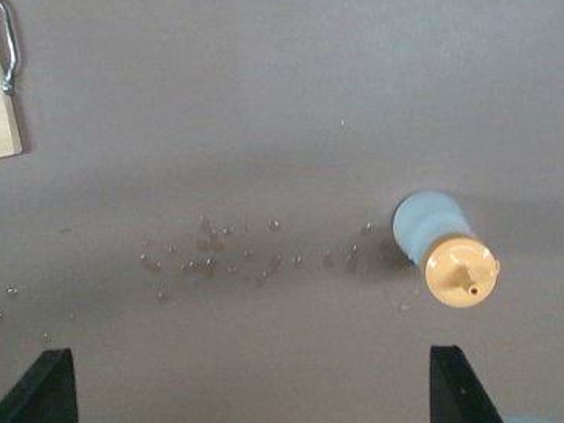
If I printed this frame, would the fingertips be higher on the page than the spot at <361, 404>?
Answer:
yes
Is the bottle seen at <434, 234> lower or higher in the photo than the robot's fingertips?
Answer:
higher
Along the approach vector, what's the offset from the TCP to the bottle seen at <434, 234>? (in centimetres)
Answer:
32.1 centimetres
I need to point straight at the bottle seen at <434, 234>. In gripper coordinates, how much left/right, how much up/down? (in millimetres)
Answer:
right 128 millimetres; down 57 millimetres
